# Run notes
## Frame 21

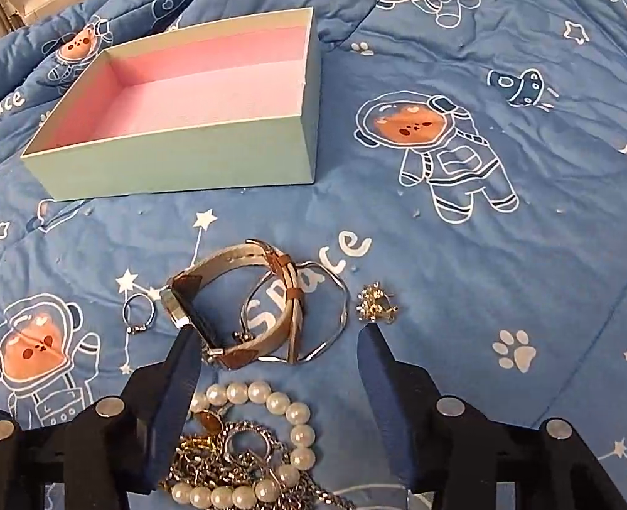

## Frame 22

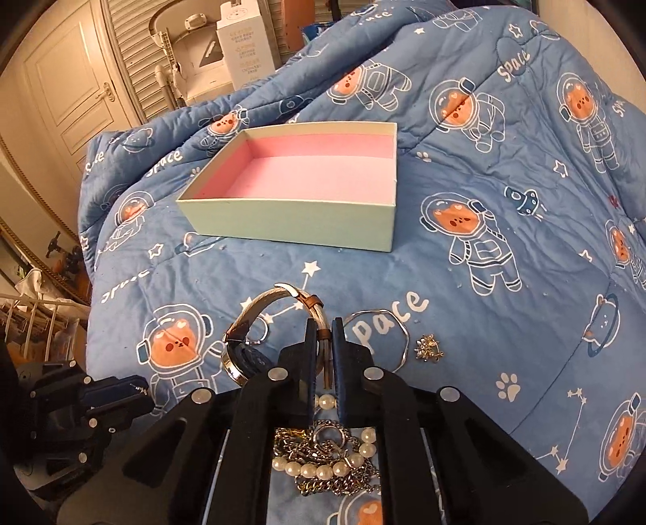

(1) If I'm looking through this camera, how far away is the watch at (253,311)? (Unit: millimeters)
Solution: 136
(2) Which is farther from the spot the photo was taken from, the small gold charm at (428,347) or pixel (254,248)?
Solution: pixel (254,248)
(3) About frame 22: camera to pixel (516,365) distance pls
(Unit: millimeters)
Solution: 121
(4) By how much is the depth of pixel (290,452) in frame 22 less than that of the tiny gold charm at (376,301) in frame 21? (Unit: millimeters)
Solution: 60
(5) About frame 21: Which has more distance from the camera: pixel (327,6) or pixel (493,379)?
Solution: pixel (327,6)
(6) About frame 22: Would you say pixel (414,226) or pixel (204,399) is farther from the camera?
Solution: pixel (414,226)
